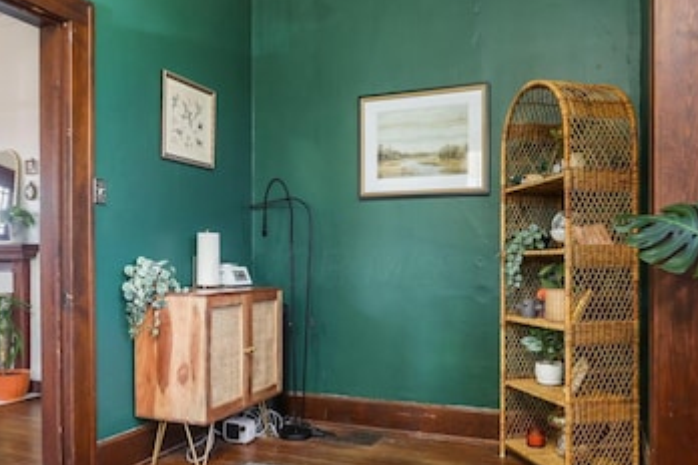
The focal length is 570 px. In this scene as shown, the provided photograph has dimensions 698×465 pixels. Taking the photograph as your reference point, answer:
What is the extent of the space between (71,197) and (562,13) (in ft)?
8.89

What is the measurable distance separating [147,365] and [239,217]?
1.26m

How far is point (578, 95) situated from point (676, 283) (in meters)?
1.07

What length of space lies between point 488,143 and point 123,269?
82.9 inches

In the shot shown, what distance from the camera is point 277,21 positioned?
388 centimetres

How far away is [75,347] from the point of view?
8.14 feet

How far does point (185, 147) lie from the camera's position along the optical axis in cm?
323

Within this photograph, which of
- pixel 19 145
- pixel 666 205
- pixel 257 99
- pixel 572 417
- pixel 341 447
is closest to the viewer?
pixel 666 205

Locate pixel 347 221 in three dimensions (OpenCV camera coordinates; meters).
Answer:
(-0.01, -0.06, 3.65)

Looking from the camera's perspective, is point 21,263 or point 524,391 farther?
point 21,263

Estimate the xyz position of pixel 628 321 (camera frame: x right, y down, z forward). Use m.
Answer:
(1.28, 0.41, 2.63)

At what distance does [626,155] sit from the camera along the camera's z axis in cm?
274

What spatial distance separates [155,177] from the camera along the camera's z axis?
3020mm

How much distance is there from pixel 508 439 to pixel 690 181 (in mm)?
1688

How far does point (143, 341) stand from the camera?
2.79 metres

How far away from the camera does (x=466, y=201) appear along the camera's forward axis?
11.1ft

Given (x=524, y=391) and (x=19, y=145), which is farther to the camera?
(x=19, y=145)

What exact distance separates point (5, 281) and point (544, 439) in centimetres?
420

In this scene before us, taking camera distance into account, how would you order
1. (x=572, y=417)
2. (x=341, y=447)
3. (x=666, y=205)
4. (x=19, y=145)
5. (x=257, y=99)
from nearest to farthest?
(x=666, y=205)
(x=572, y=417)
(x=341, y=447)
(x=257, y=99)
(x=19, y=145)

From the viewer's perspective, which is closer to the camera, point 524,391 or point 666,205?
point 666,205

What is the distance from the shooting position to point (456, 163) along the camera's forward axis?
134 inches

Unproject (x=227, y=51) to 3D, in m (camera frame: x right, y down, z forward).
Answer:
(-0.77, -1.13, 3.66)

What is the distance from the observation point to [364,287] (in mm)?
3587
